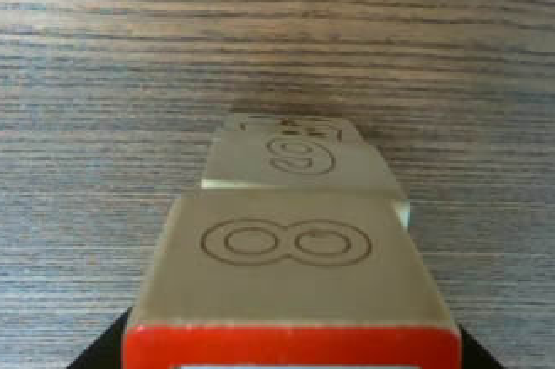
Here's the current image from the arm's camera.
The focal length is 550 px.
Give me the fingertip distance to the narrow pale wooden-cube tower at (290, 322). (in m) 0.037 meters
